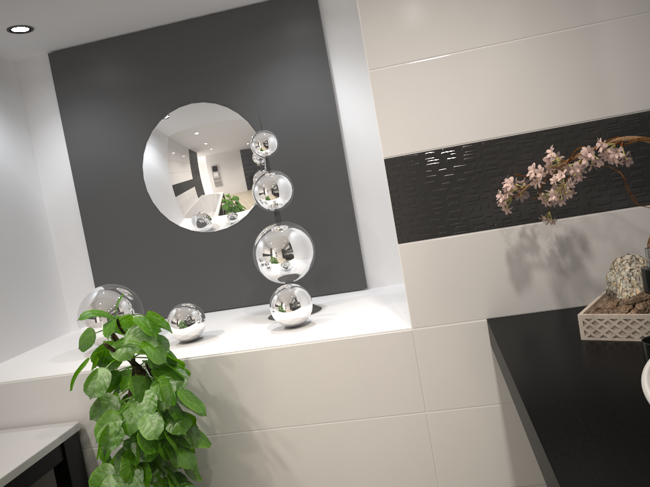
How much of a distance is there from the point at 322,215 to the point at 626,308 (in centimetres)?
153

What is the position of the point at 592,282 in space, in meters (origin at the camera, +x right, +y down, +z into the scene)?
(0.82, 0.12, 1.83)

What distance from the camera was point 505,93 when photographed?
1.80 m

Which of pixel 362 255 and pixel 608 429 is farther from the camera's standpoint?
pixel 362 255

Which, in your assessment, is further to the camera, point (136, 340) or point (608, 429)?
point (136, 340)

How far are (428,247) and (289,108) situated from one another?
117cm

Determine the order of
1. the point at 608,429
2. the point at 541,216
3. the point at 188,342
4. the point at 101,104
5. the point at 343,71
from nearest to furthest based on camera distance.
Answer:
the point at 608,429 < the point at 541,216 < the point at 188,342 < the point at 343,71 < the point at 101,104

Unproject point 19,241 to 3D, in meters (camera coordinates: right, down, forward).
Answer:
(-1.44, -0.01, 2.80)

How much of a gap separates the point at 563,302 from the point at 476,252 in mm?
306

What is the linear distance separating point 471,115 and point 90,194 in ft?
6.50

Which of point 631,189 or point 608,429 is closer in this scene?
point 608,429

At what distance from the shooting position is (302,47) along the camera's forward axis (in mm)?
2698

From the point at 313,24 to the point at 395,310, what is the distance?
1.36 metres

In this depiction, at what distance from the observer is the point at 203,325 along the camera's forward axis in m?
2.31

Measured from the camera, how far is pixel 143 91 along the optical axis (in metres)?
2.84

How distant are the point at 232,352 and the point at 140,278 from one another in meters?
1.11

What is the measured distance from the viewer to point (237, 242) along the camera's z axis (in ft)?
9.37

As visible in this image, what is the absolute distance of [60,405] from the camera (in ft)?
7.14

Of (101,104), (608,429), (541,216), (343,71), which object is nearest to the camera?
(608,429)

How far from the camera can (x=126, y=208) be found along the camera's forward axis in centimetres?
293

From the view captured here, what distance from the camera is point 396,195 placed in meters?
1.89

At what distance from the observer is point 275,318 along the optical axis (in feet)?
7.29

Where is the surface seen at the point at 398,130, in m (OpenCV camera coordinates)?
(0.23, -0.36, 1.87)
